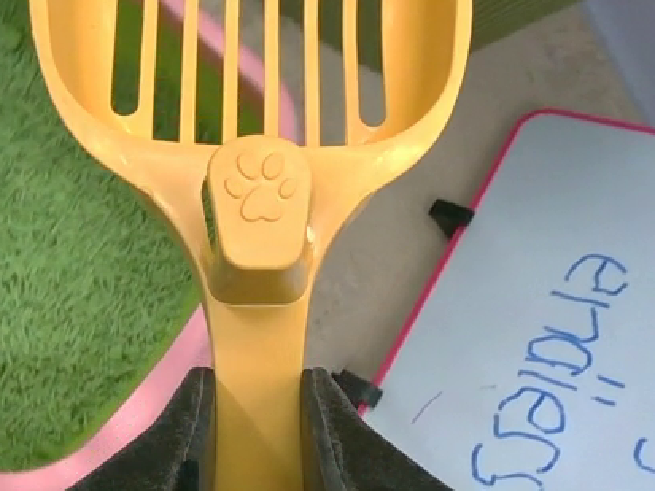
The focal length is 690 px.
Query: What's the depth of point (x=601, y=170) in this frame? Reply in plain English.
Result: Measured from the camera, point (x=601, y=170) is 52.2cm away.
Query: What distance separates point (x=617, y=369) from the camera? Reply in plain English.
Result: From the viewpoint of this photo, point (x=617, y=369) is 43.6cm away.
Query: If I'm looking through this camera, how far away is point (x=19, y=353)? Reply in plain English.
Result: Seen from the camera, point (x=19, y=353) lies at a depth of 35.7cm.
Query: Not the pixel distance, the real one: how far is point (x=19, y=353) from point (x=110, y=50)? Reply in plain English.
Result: The distance separating point (x=19, y=353) and point (x=110, y=50) is roughly 24.6cm.
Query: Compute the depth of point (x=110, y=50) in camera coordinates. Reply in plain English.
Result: Point (x=110, y=50) lies at roughly 16.6cm from the camera.
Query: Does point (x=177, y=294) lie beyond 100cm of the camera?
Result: no
